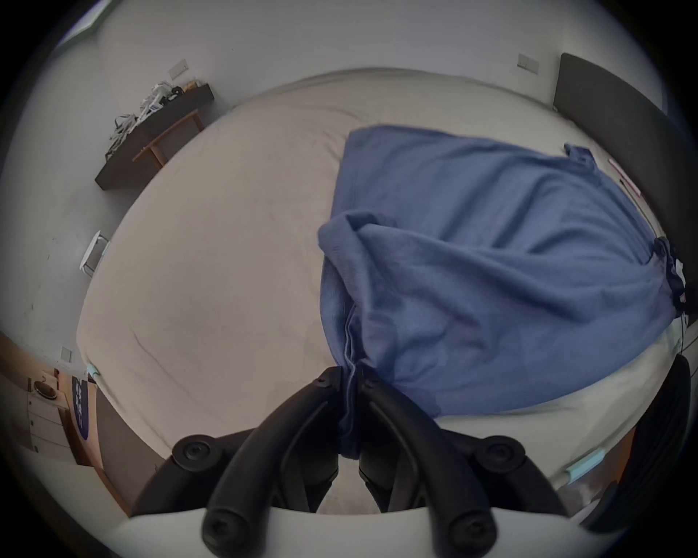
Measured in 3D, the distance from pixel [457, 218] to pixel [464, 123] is 30 cm.
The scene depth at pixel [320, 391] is 8 cm.
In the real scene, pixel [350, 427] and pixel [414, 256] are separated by 11 cm, point to point.
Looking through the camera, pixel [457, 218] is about 15 cm away.
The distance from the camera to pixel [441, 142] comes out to 21 cm.
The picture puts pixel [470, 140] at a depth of 20 cm.
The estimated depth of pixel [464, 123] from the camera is 28 cm.
